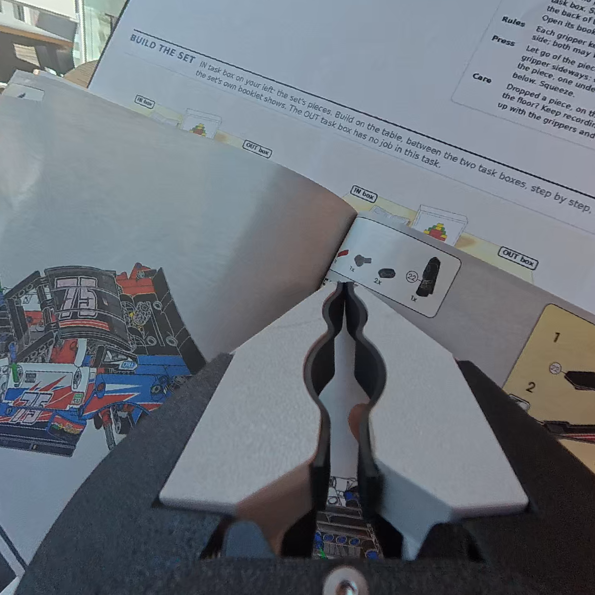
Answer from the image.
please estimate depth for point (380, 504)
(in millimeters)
71 millimeters

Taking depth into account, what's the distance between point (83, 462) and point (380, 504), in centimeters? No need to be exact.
14 centimeters

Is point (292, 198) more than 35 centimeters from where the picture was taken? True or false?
false

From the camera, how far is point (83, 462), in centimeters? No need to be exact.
17 centimeters

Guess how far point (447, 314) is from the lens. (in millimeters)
137 millimeters

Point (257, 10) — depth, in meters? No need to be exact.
0.21 meters

